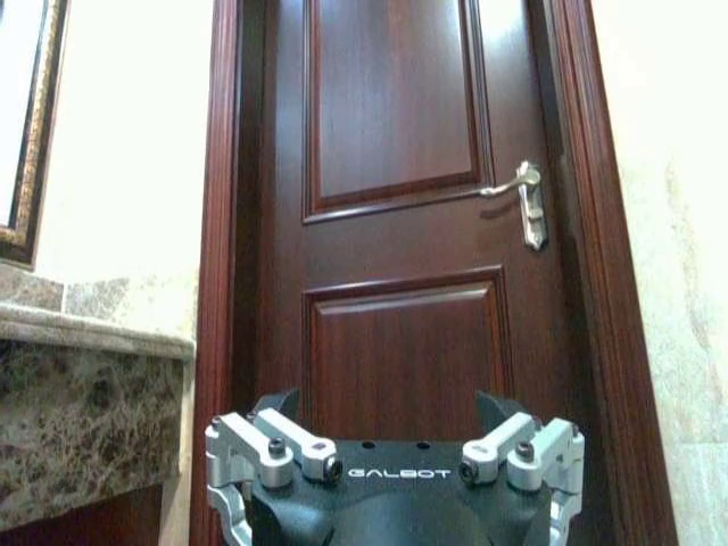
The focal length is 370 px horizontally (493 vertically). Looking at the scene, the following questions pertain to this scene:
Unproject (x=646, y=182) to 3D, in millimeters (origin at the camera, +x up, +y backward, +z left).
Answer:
(128, -656, -491)

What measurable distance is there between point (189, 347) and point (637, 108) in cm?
93.7

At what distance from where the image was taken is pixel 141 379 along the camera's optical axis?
0.68m

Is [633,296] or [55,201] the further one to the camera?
[55,201]

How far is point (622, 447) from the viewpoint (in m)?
0.58

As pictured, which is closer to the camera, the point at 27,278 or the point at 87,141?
the point at 27,278

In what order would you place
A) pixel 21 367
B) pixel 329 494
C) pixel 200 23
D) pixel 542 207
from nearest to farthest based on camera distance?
1. pixel 329 494
2. pixel 21 367
3. pixel 542 207
4. pixel 200 23

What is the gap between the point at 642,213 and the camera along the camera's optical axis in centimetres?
64.9

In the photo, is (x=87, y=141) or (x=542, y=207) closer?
(x=542, y=207)

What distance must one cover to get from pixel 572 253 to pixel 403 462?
681 millimetres

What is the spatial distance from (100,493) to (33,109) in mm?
687

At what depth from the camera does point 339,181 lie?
2.982 ft

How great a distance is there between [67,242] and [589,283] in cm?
117.0

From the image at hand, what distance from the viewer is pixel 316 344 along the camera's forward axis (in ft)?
2.81

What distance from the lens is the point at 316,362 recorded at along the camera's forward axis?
85.0 cm

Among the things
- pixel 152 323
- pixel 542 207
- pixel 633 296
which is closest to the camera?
pixel 633 296

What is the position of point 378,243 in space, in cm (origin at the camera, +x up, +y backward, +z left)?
(6.0, -86.0, -2.0)

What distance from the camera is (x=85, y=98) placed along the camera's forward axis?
3.268 feet

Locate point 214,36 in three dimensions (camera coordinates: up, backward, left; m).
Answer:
(0.453, -0.925, 0.388)

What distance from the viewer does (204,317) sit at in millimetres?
805

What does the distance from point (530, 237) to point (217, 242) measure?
0.68 m

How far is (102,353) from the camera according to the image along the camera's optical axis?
0.61m

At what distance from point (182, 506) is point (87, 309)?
417 mm
